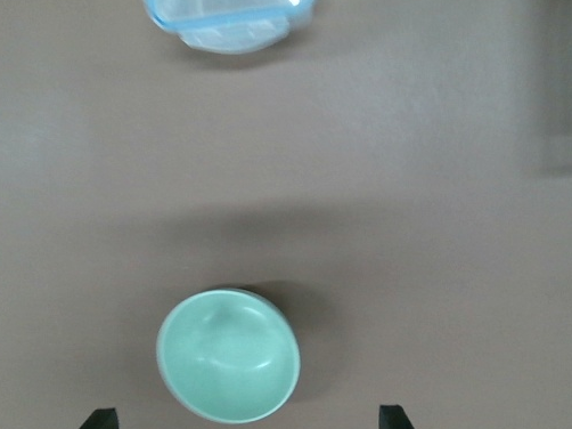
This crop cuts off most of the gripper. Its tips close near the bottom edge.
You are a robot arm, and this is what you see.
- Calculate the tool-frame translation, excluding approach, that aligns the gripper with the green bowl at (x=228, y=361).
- Left by 3.9 cm / down by 8.8 cm.
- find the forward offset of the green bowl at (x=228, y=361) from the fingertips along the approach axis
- Approx. 29.5 cm.
